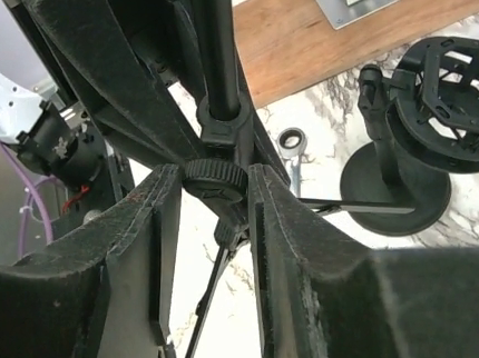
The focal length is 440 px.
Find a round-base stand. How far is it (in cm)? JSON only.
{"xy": [426, 188], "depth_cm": 43.9}
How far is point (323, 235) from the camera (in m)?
0.08
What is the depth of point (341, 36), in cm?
60.2
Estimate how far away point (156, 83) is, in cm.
16.0
